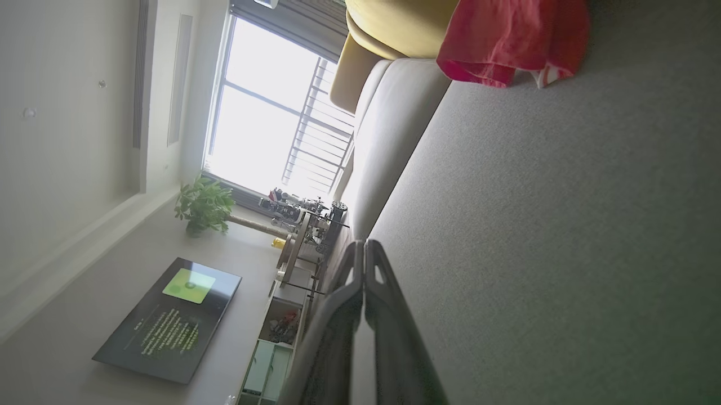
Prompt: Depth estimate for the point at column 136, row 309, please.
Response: Roughly 93.0 inches from the viewpoint.

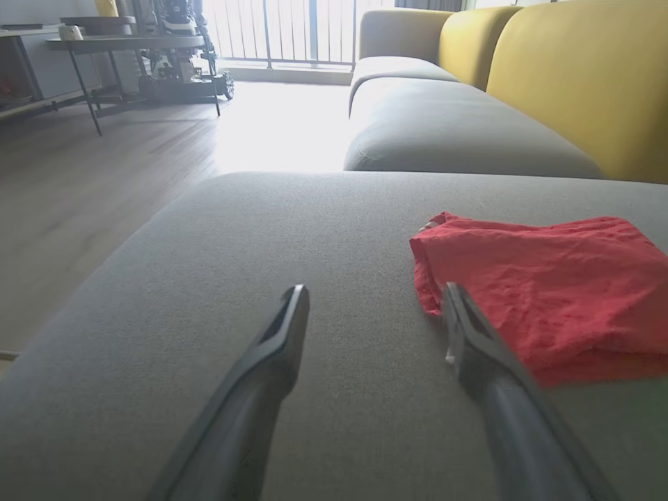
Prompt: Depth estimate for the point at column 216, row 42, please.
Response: Roughly 135.4 inches from the viewpoint.

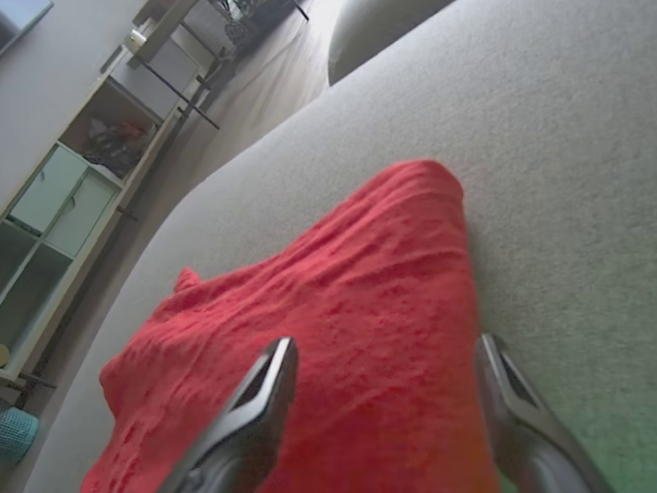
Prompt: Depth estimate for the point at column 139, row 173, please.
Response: Roughly 98.0 inches from the viewpoint.

